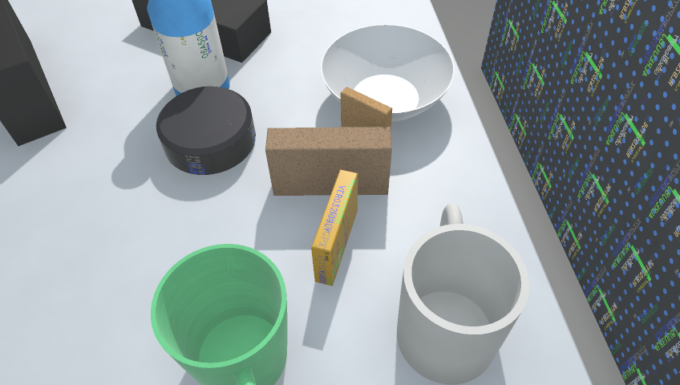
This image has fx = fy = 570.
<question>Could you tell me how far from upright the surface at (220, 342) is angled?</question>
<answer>90°.</answer>
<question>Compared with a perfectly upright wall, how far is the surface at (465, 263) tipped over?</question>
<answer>1°.</answer>
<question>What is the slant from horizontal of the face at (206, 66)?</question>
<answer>90°.</answer>
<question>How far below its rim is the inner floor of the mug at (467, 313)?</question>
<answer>8.3cm.</answer>
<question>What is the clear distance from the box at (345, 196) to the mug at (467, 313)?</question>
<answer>5.5cm.</answer>
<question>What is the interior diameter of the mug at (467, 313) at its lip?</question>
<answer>6.5cm.</answer>
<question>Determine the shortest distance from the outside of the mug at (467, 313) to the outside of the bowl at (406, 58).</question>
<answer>11.3cm.</answer>
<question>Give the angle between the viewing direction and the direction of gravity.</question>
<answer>37°.</answer>
